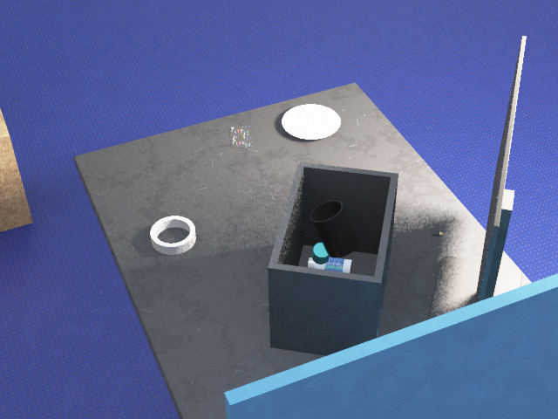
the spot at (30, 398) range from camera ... 2.51 m
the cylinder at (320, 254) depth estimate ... 1.79 m
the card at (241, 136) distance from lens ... 2.21 m
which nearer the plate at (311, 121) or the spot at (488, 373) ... the spot at (488, 373)
